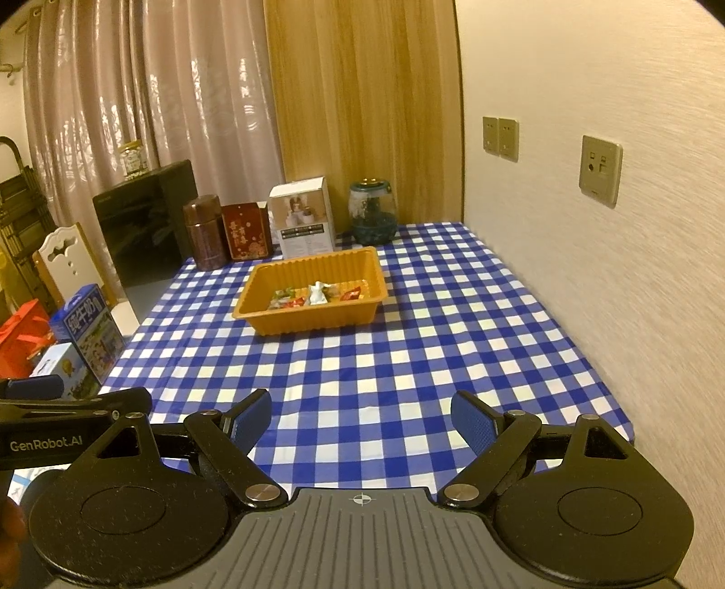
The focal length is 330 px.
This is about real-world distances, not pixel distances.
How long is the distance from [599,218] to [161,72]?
2004mm

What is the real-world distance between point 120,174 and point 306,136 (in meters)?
1.46

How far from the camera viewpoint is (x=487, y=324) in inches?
22.69

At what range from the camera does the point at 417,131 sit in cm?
83.4

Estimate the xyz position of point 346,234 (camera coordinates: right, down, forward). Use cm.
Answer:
(-4.4, -23.1, 97.5)

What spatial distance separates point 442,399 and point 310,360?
0.732 feet

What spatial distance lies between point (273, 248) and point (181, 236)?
0.40 meters

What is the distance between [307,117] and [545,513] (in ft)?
3.11

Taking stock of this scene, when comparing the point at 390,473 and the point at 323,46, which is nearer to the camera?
the point at 390,473

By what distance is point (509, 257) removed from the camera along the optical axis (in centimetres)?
72.7

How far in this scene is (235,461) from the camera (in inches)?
2.68

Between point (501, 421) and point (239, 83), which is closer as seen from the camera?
point (501, 421)

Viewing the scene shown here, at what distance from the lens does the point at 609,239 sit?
14.96 inches

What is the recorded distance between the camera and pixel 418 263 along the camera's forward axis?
79.2 centimetres

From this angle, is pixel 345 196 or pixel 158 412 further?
pixel 345 196

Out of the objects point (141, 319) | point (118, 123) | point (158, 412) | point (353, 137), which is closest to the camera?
point (158, 412)

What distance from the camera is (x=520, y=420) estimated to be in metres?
0.09

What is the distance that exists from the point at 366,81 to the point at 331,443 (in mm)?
850

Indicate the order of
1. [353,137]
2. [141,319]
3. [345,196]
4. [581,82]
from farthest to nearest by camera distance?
[141,319]
[345,196]
[353,137]
[581,82]

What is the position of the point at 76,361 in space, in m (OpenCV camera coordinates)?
(-0.899, 0.150, 0.781)

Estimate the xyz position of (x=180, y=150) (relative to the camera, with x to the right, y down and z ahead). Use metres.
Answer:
(-0.996, -0.898, 1.516)

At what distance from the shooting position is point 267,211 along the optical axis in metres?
0.87

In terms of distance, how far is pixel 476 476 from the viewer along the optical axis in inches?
2.45
